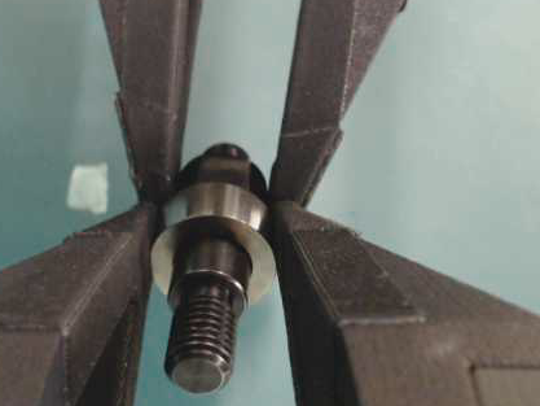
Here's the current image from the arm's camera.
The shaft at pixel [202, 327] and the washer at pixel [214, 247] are 1.8 centimeters apart.
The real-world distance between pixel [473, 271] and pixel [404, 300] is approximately 17.9 centimeters.
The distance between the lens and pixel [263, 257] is 15.9 centimeters.
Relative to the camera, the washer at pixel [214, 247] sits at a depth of 15.5 centimeters.
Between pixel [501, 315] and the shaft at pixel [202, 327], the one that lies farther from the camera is the shaft at pixel [202, 327].
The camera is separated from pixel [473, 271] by 26.6 centimeters.
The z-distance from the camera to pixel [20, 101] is 24.8 centimeters.
